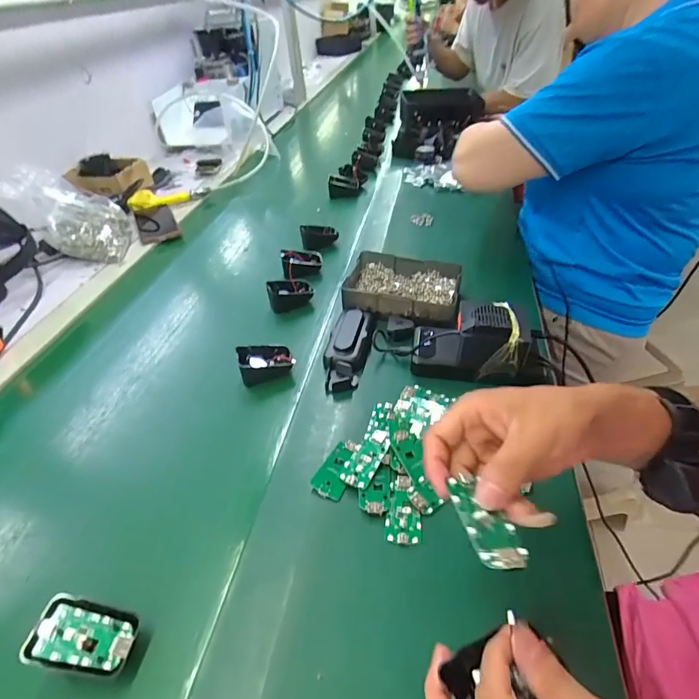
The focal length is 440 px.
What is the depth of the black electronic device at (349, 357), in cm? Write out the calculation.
Endpoints: (361, 310), (332, 394)
Real size ≈ 11.4 cm
Size in the image = √((361 - 332)² + (394 - 310)²) = 89 px
Depth = focal length · real size / size in the image = 440 · 11.4 / 89 = 56.4 cm
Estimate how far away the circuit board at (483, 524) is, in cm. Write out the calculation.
Endpoints: (460, 474), (507, 570)
Real size ≈ 6.6 cm
Size in the image = √((507 - 460)² + (570 - 474)²) = 107 px
Depth = focal length · real size / size in the image = 440 · 6.6 / 107 = 27.1 cm
